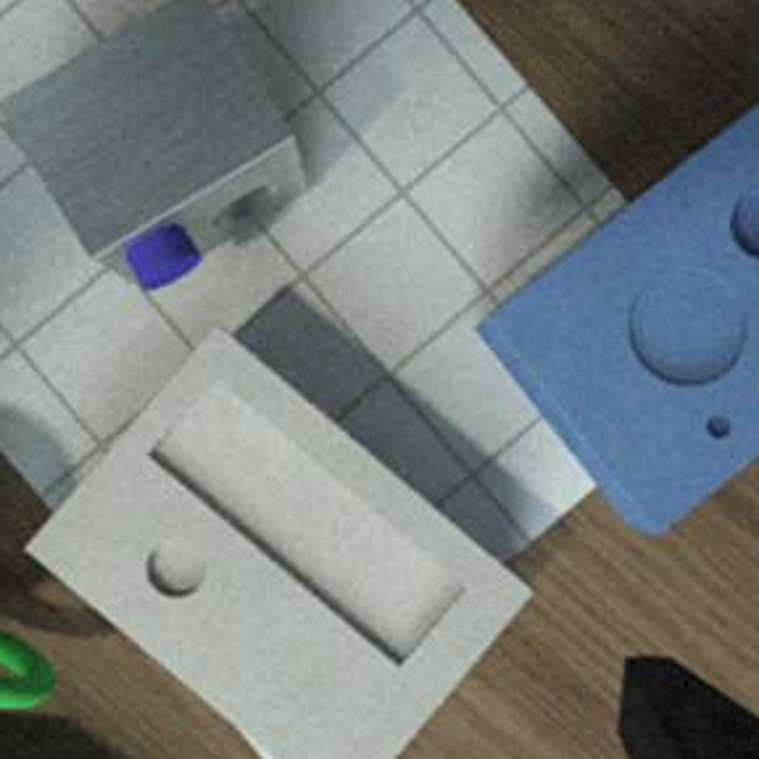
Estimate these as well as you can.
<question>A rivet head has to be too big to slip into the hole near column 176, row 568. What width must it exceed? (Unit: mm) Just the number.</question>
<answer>20</answer>
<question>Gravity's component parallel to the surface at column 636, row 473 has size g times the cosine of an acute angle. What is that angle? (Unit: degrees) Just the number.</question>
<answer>90</answer>
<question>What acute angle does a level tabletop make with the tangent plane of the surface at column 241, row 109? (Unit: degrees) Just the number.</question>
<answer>0</answer>
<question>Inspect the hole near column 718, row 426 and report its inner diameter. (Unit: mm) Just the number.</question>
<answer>8</answer>
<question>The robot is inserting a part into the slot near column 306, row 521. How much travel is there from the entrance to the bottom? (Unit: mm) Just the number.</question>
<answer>4</answer>
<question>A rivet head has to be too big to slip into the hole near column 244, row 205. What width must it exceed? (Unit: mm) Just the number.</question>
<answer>25</answer>
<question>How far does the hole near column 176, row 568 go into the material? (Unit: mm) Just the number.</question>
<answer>4</answer>
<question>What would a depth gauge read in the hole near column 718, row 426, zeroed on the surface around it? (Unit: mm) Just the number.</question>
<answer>6</answer>
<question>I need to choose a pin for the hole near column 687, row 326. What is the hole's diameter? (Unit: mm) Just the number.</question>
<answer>41</answer>
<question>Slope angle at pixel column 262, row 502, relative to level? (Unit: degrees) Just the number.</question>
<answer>0</answer>
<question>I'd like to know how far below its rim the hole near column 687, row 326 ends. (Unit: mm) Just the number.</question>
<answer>4</answer>
